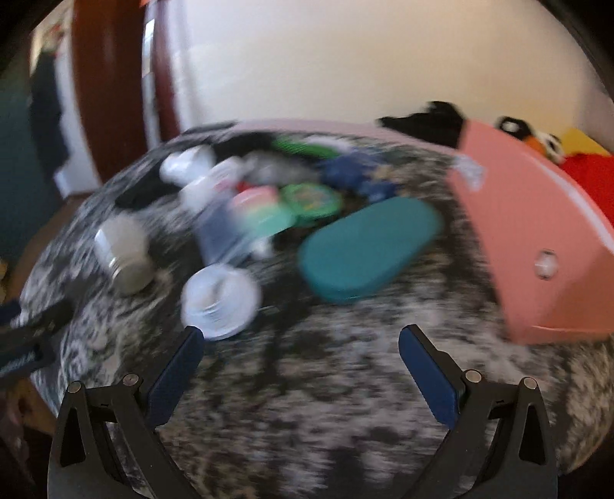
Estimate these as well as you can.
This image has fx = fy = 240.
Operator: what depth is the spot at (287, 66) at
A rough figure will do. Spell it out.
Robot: five hundred eighty-one millimetres
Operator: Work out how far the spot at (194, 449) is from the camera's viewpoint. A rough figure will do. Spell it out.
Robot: one hundred four millimetres
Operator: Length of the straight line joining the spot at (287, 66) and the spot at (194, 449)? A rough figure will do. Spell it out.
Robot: eight hundred ninety-six millimetres
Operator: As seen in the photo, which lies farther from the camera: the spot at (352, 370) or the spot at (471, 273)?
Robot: the spot at (471, 273)
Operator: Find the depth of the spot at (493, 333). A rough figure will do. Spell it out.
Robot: one hundred fifty-eight millimetres
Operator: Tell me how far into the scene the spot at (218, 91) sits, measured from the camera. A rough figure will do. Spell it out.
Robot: six hundred seventy-eight millimetres
